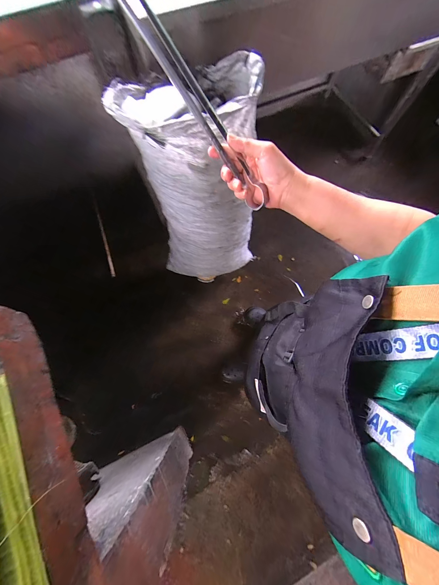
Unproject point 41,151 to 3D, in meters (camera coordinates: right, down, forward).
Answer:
(-1.140, -0.902, 1.483)

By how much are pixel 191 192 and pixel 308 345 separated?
1.934 feet

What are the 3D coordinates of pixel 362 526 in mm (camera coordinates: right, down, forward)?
(97, 159, 157)

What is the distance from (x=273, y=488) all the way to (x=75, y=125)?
2423mm

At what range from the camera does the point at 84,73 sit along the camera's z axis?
1284 mm

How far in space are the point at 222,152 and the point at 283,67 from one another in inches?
36.33

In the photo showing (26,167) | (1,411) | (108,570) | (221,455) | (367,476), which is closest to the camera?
(367,476)

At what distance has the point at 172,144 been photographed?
559 mm

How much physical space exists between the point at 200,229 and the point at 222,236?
95 millimetres

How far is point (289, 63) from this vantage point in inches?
36.53

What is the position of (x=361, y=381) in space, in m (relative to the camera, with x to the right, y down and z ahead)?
(0.120, 0.075, 0.196)

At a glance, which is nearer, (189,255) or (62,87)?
(189,255)

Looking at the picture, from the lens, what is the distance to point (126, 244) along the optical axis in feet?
6.184

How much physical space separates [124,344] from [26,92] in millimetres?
1481

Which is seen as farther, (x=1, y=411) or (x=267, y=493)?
(x=267, y=493)

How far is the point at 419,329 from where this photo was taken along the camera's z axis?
173 mm

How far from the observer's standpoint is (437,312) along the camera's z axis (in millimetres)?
162

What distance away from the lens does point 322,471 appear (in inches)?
7.39

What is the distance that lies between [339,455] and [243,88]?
900 millimetres

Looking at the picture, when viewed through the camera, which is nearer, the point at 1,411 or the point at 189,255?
the point at 1,411

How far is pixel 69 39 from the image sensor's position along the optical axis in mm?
715

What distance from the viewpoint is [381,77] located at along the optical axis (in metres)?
1.185

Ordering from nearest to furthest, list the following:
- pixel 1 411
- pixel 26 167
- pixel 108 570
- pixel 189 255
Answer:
pixel 1 411 → pixel 108 570 → pixel 189 255 → pixel 26 167
